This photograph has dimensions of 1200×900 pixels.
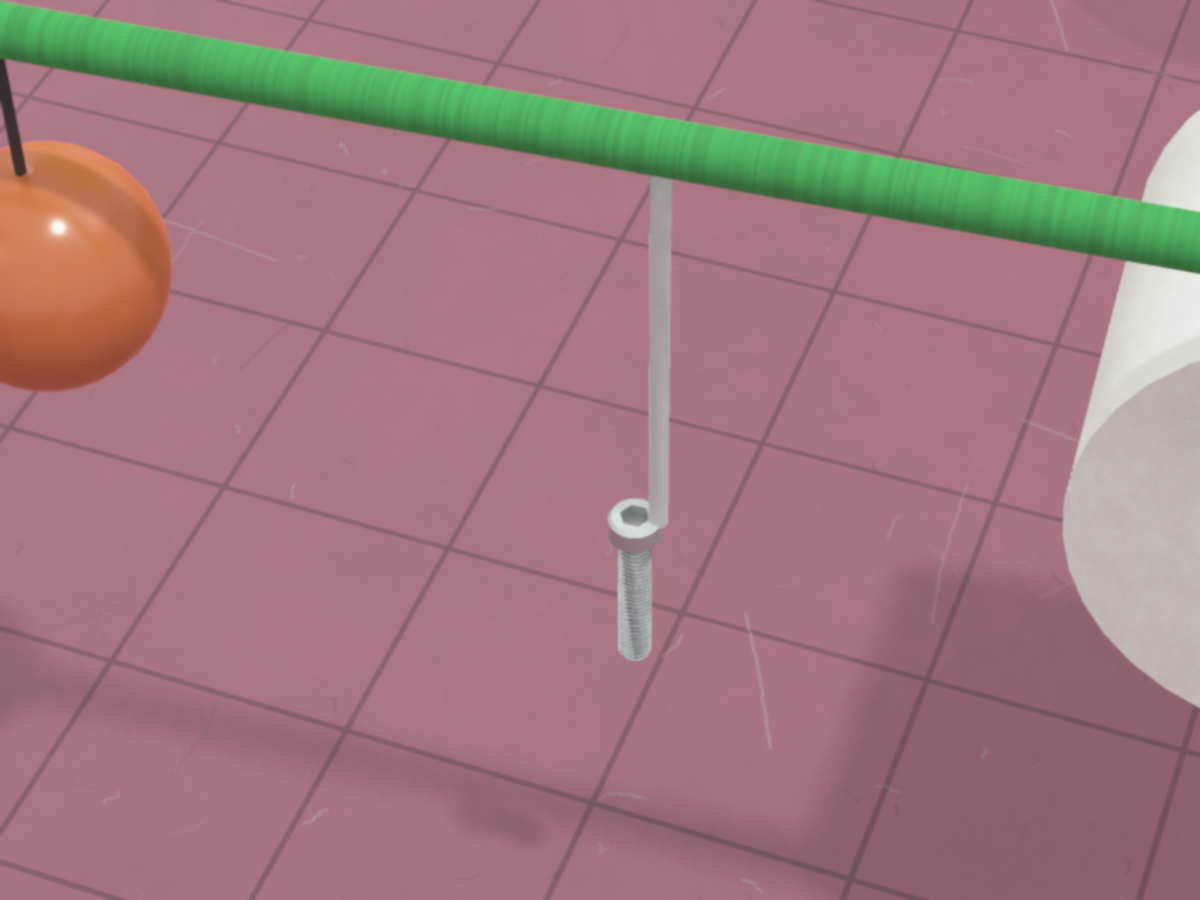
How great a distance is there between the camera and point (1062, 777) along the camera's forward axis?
58.2cm

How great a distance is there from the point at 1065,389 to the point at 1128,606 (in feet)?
0.651

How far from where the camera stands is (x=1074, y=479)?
0.454 m

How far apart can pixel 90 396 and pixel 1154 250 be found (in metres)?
0.318

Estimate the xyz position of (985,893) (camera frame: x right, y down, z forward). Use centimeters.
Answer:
(7.6, 8.7, 56.2)

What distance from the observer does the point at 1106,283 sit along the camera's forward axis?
68.6 centimetres

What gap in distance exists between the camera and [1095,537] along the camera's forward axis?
1.510 ft

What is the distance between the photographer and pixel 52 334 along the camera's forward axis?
1.557 ft

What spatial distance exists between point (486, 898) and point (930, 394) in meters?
0.171

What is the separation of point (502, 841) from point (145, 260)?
15.4 centimetres

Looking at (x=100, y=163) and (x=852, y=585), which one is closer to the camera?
(x=100, y=163)

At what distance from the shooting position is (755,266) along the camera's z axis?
69.2 centimetres

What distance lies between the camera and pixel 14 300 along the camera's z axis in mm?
471

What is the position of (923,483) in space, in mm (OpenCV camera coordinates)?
(72, 7, 640)

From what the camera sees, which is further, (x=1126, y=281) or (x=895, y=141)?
(x=895, y=141)

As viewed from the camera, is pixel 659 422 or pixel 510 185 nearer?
pixel 659 422

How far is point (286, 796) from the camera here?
0.581 metres

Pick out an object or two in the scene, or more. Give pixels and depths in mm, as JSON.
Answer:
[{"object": "bolt", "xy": [634, 574], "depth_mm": 498}]
